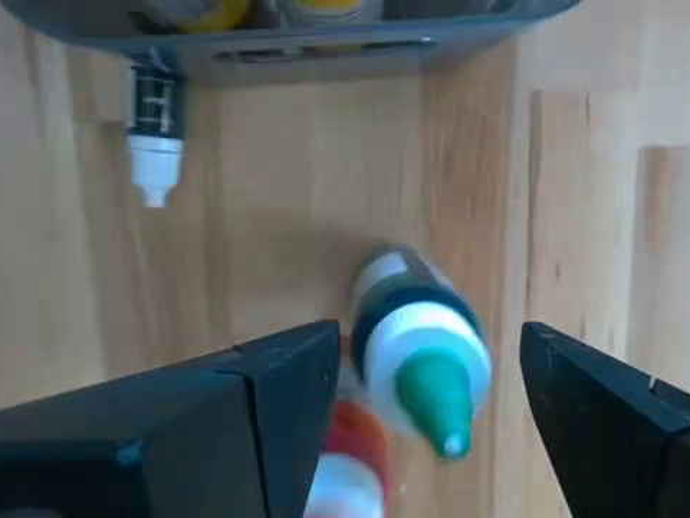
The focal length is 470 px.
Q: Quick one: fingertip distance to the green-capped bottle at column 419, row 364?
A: 17 millimetres.
